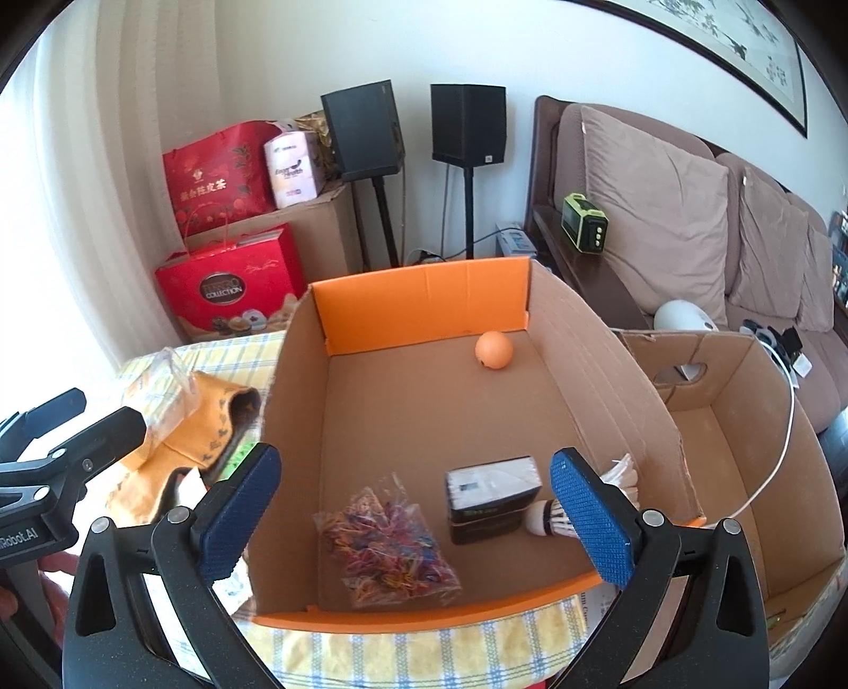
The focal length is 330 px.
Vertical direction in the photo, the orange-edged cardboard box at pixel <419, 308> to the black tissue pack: down.
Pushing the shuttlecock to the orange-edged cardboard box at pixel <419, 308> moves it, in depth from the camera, farther
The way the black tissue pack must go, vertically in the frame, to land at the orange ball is up.
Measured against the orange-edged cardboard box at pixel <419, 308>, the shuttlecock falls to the right in the image.
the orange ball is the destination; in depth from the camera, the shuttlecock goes farther
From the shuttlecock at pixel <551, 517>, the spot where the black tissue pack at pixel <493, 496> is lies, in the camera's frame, 5 centimeters to the left, 3 centimeters up and 2 centimeters back.
